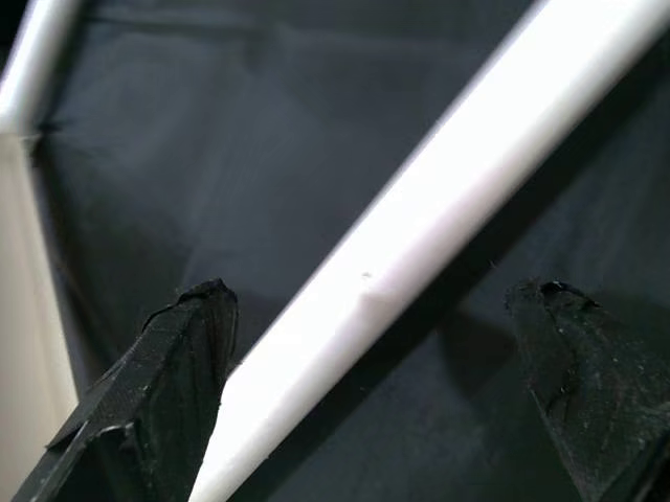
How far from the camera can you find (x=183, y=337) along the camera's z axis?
0.246ft

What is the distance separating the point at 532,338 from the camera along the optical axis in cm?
9.0

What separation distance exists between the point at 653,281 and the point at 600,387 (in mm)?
77

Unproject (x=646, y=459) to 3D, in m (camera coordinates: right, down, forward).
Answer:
(0.046, 0.031, 0.063)

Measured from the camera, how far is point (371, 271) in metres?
0.144

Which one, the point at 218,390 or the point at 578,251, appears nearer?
the point at 218,390

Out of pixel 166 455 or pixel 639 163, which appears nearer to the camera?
pixel 166 455

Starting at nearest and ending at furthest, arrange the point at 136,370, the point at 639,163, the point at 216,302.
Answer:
the point at 136,370 < the point at 216,302 < the point at 639,163

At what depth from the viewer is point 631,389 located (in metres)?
0.064

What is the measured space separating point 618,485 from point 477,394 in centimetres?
8.6

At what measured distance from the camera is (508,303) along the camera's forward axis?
97 millimetres

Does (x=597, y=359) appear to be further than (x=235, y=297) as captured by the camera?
No

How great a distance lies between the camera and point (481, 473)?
0.146 m

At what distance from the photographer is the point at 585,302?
0.077m

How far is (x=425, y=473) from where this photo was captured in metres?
0.160

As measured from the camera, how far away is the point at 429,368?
167 mm

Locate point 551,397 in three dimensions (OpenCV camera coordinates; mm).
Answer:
(41, 29, 80)

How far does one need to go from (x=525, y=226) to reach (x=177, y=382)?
114 millimetres

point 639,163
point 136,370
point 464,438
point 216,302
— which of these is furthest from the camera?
point 464,438

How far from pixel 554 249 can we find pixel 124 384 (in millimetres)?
123

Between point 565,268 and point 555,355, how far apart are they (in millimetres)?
59

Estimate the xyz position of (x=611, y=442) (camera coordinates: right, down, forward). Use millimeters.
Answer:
(44, 31, 67)

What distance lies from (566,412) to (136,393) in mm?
72
